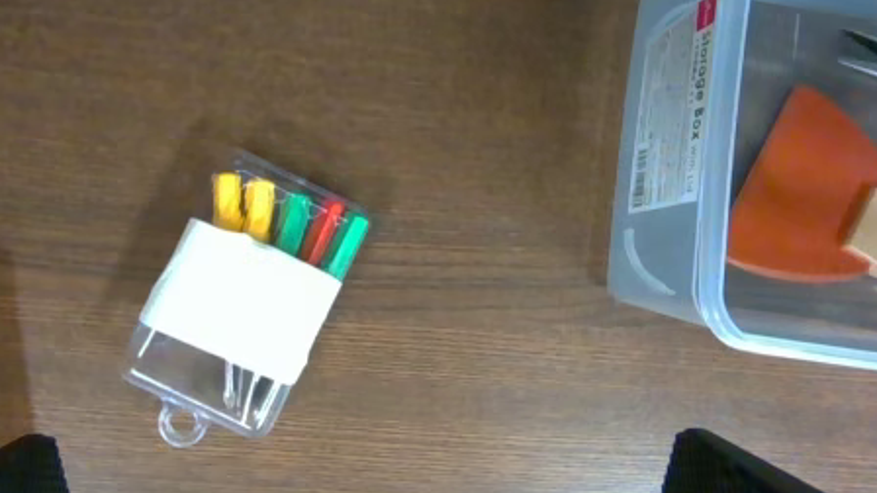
Follow the gripper's pointing line: does it get within 30 mm of the container @ (247, 286)? no
The orange scraper @ (827, 227): how far in front of the fingers, along the direction the hand points in millimetres? 212
In this picture, the orange scraper @ (827, 227) is left of the gripper or right? right
Forward distance along the gripper's pointing direction, fingertips to the container @ (247, 286) in millimetres? 160
